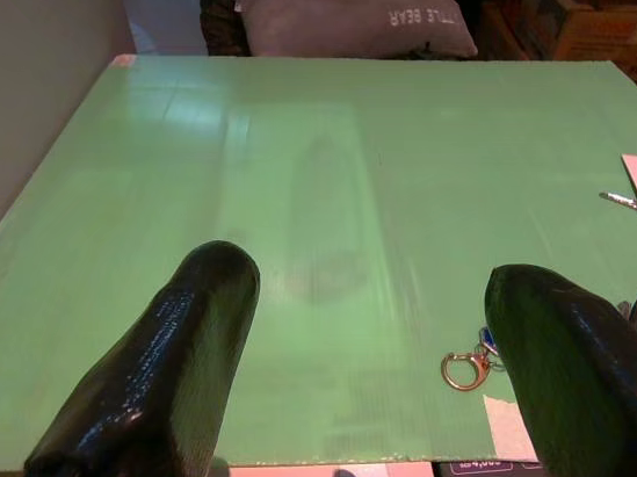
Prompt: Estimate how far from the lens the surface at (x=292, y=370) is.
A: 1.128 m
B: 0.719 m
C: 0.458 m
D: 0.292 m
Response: D

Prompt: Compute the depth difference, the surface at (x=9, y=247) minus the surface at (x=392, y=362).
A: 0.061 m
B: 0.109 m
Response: A

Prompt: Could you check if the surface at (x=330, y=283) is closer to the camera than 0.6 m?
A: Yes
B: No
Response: A

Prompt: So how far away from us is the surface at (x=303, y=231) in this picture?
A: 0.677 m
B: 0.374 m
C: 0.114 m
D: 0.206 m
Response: B

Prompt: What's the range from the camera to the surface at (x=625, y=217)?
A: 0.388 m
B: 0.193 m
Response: A

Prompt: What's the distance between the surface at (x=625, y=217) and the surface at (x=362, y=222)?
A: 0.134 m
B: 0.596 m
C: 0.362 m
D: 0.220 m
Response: D

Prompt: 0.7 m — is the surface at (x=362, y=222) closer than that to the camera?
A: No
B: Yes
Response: B

